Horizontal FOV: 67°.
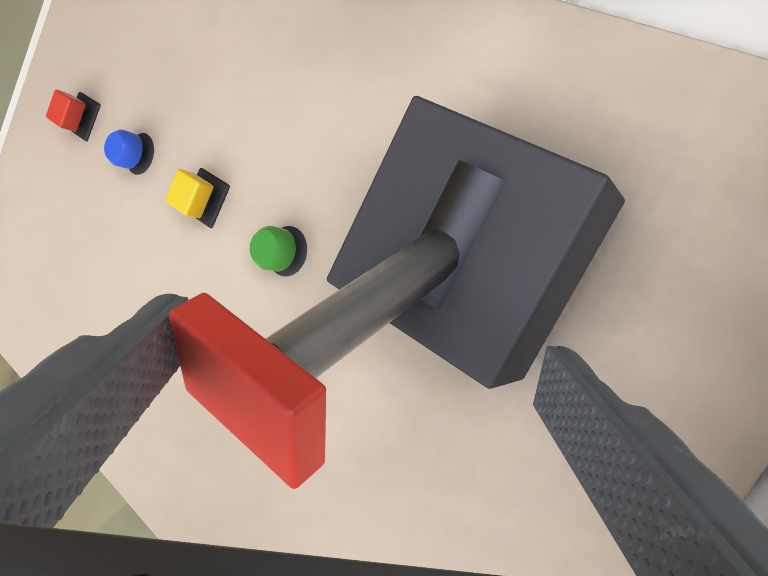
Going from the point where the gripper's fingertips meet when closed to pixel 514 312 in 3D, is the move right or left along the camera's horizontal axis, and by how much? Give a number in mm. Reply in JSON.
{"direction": "right", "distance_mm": 55}

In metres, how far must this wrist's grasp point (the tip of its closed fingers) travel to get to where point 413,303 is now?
0.03

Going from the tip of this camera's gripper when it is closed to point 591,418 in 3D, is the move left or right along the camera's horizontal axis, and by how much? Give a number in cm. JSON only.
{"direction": "right", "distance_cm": 6.5}

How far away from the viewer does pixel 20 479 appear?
10.3cm

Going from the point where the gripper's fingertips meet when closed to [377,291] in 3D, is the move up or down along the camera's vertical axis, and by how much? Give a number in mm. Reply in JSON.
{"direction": "up", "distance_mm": 22}

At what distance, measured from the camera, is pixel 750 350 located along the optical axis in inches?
9.23

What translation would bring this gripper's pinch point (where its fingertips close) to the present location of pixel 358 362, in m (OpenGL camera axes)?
(-0.008, -0.019, -0.118)

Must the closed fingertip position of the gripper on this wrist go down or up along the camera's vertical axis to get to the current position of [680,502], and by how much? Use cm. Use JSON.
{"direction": "down", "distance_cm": 2.1}

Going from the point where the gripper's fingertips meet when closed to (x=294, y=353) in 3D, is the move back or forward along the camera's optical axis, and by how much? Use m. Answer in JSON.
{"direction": "back", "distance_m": 0.029}

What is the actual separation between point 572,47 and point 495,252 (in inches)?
4.83

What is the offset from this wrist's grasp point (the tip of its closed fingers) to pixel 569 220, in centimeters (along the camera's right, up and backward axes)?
(7.3, 4.7, -0.4)

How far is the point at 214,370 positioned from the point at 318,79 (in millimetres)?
235

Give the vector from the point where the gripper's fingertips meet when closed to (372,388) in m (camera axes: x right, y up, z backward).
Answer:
(0.000, -0.032, -0.113)

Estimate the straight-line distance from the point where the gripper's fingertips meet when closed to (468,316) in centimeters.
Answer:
4.6

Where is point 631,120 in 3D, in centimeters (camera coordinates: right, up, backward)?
(11.1, 7.5, -26.1)

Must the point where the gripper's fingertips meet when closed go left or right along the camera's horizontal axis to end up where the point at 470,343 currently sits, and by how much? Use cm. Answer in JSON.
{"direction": "right", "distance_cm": 4.0}

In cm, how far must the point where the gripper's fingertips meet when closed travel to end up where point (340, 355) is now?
1.8

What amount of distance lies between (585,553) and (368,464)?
117 millimetres

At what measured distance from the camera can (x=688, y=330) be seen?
9.67 inches

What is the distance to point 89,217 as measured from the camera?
45.4 centimetres
